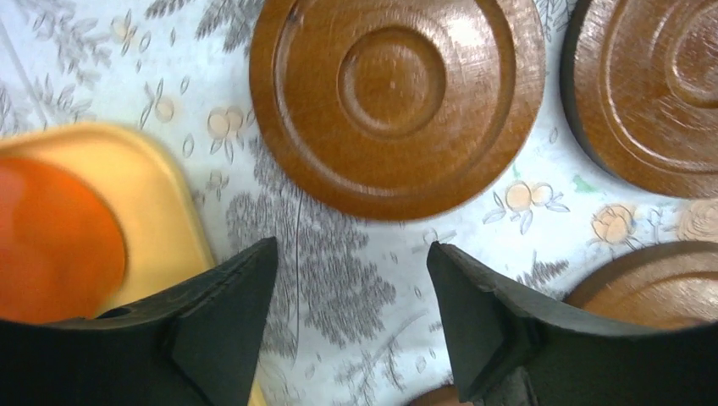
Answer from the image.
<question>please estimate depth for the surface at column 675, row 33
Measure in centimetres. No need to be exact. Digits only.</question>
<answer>13</answer>
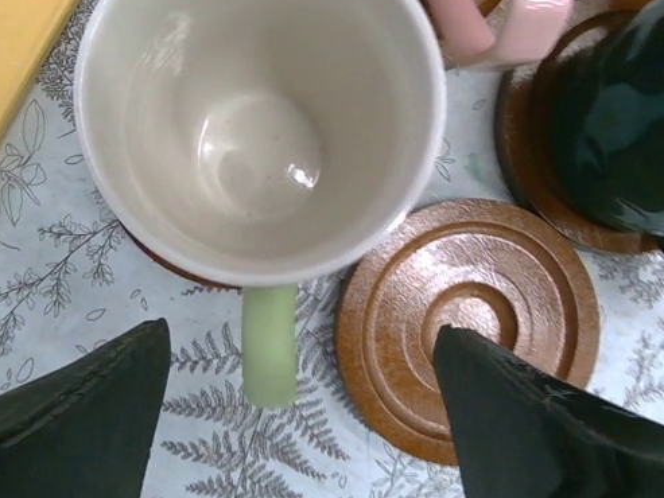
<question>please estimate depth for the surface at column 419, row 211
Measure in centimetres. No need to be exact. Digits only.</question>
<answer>23</answer>
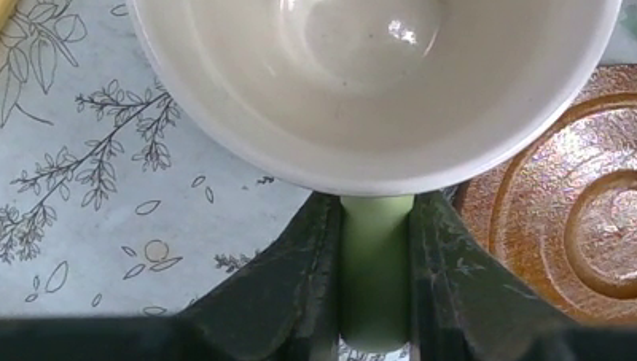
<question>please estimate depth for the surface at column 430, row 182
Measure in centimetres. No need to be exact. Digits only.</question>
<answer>11</answer>
